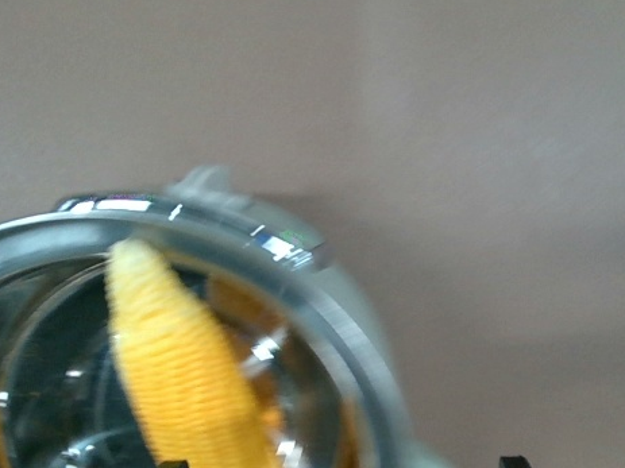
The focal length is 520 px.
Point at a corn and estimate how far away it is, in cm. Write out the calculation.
Location: (195, 407)
Edge pixels: (140, 427), (245, 380)
Size in pixels = √((245 − 140)² + (427 − 380)²) = 115 px
Actual size ≈ 4.4 cm
Depth = focal length × actual size / size in pixels = 520 × 4.4 / 115 = 19.9 cm
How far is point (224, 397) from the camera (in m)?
0.21
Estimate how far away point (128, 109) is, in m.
0.31
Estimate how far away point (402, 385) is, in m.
0.34
